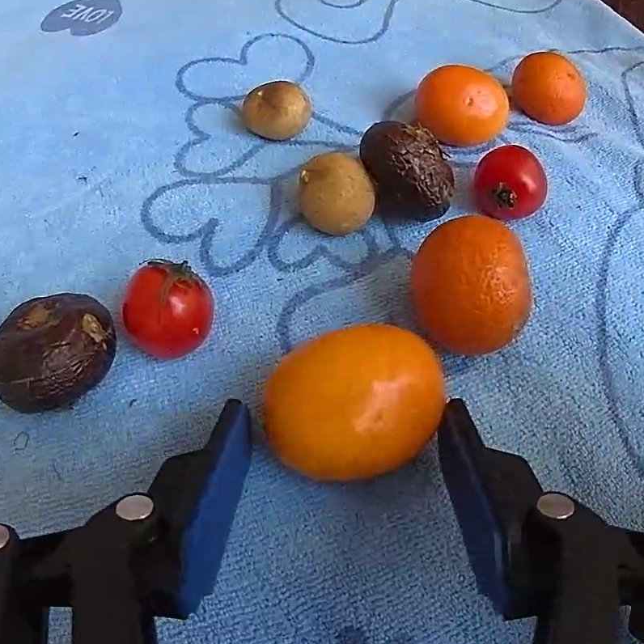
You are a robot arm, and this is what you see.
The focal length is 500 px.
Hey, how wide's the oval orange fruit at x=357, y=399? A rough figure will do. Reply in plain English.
From the image, the width of the oval orange fruit at x=357, y=399 is estimated at 4 cm.
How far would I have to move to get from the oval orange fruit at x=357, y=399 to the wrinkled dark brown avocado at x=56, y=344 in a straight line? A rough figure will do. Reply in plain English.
From the oval orange fruit at x=357, y=399 to the wrinkled dark brown avocado at x=56, y=344 it is 8 cm.
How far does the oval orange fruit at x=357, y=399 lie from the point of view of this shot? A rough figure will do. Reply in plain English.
The oval orange fruit at x=357, y=399 has a depth from the camera of 11 cm.
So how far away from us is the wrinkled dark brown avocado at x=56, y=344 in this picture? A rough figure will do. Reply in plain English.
In camera coordinates, the wrinkled dark brown avocado at x=56, y=344 has a depth of 11 cm.
